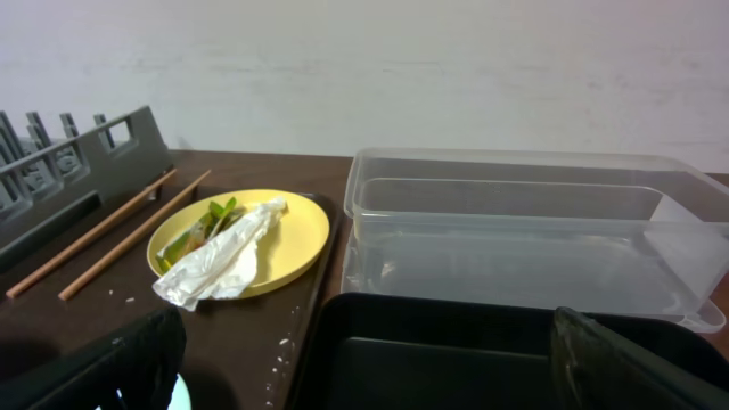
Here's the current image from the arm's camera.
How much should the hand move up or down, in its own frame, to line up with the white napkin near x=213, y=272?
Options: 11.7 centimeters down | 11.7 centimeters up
11.7 centimeters down

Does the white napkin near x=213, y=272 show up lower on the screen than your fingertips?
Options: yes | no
no

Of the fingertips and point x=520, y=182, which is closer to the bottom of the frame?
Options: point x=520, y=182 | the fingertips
the fingertips

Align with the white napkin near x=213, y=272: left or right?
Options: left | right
left

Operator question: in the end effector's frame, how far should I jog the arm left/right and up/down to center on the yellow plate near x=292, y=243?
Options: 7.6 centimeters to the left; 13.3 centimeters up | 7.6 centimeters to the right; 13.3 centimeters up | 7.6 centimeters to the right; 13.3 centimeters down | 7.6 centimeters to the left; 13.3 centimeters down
7.6 centimeters to the left; 13.3 centimeters down

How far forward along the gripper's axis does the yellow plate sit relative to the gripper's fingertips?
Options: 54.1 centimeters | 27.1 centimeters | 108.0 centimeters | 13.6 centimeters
27.1 centimeters

